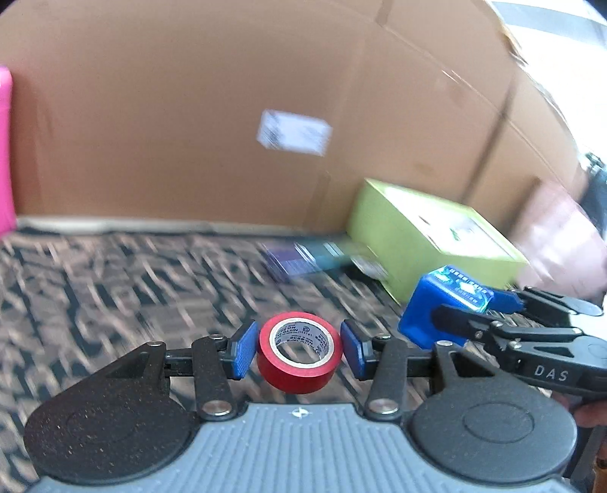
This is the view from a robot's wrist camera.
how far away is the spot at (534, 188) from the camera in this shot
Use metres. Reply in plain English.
0.519 m, roughly.
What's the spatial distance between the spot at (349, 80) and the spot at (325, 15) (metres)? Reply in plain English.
Around 0.096 m, point to point.
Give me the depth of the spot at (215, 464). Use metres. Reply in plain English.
About 0.042 m.
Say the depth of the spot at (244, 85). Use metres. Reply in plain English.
Somewhere near 0.278 m.
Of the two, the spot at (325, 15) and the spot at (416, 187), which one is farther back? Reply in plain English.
The spot at (416, 187) is farther.
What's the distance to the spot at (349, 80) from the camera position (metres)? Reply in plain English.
Close to 0.309 m.
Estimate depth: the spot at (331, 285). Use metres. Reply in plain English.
Roughly 0.342 m.
